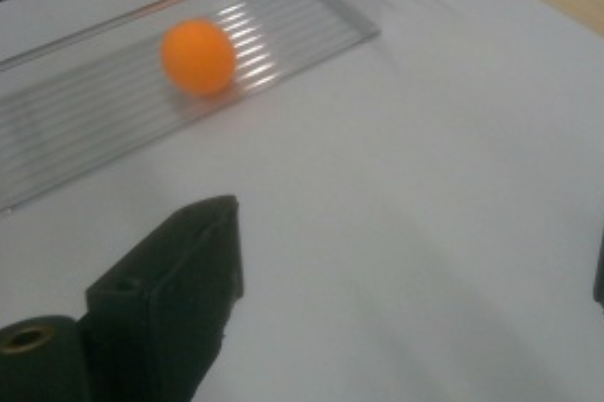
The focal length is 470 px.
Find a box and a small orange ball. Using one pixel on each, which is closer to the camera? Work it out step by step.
Box: at (42, 103), depth: about 28.2 cm
Small orange ball: at (198, 51), depth: about 25.6 cm
Comparison: 25.6 < 28.2
Answer: small orange ball
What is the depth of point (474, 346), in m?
0.194
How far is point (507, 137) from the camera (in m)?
0.257
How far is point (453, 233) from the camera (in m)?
0.224
